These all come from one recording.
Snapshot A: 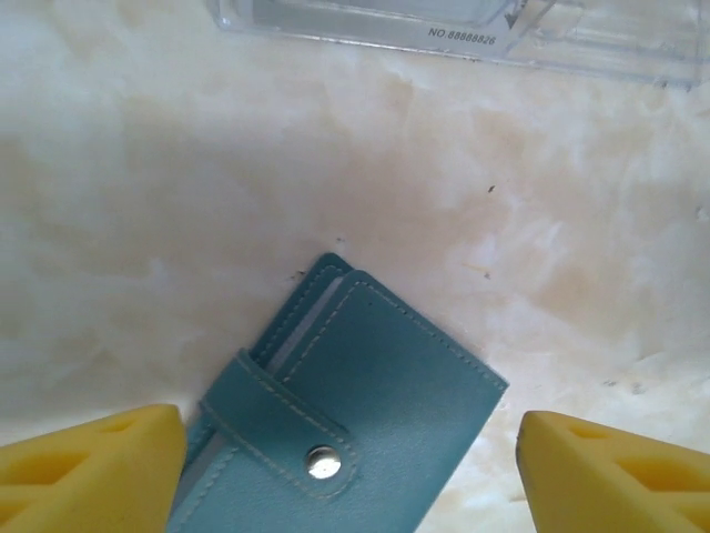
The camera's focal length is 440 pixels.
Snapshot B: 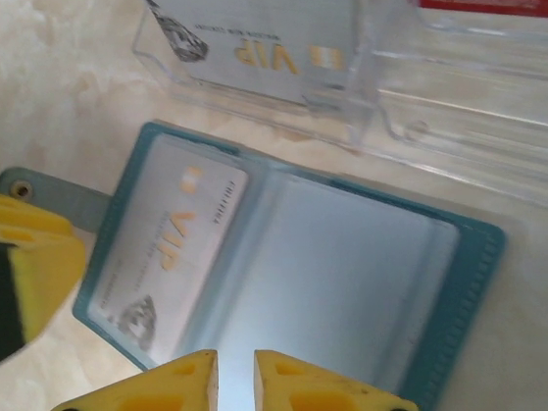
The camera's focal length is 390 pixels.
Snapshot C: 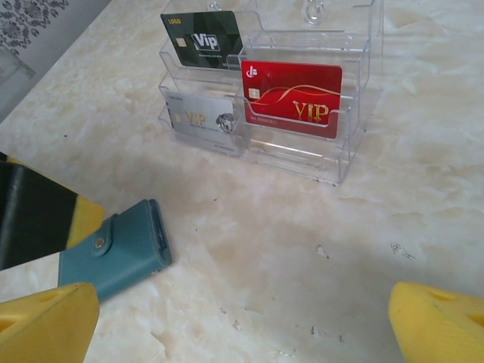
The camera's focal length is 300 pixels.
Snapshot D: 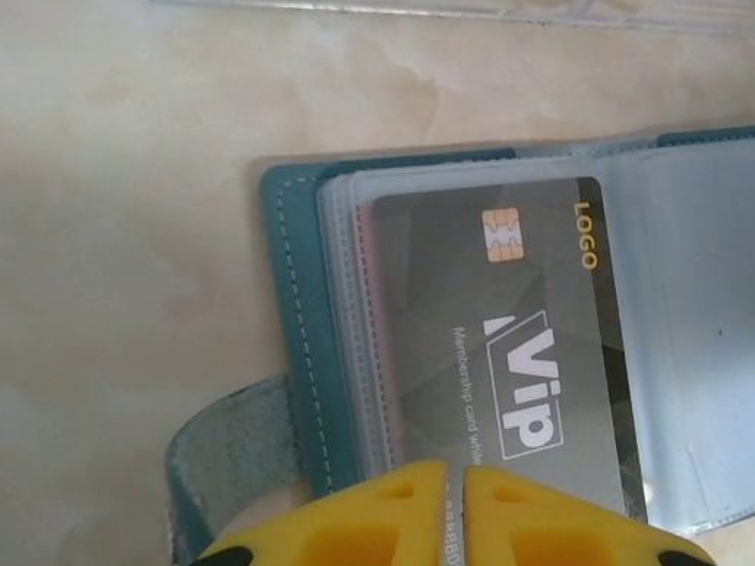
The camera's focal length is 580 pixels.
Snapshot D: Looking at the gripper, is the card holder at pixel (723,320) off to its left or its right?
right
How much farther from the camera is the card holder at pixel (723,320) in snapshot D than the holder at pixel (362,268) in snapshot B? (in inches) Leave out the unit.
0.8
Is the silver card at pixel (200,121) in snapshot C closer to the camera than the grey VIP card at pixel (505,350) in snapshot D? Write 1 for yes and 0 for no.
0
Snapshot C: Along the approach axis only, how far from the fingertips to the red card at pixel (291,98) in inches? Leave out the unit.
6.7
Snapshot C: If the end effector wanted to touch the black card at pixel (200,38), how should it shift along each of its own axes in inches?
1.5 to the left, 3.0 up and 9.4 forward
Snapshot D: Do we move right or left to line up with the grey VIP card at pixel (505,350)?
right
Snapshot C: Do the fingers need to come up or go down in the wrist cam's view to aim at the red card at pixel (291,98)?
up
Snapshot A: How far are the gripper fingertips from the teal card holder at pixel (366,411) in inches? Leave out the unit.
1.5
